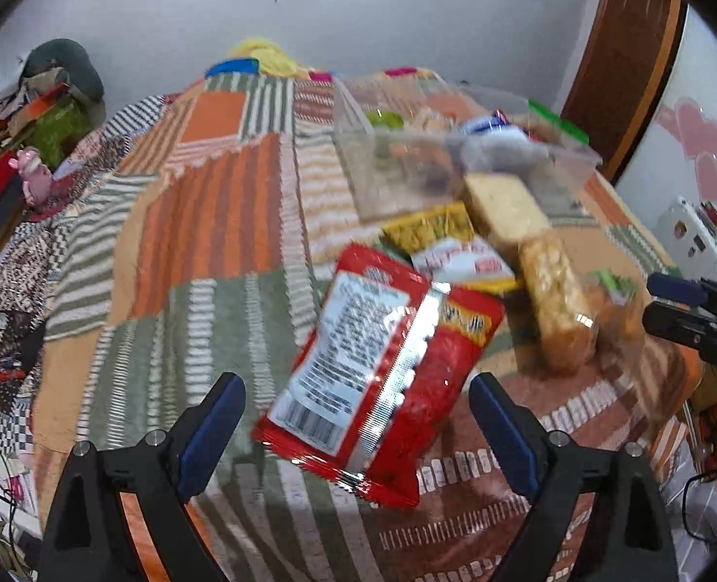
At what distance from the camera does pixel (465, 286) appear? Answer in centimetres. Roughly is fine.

16 centimetres

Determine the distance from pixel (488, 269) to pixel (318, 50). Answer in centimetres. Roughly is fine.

160 centimetres

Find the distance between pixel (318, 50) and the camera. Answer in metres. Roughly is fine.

1.16 metres

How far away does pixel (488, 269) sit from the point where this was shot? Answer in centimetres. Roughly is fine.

17 centimetres

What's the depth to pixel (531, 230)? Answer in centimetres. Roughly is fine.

18 centimetres

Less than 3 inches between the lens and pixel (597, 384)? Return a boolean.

False

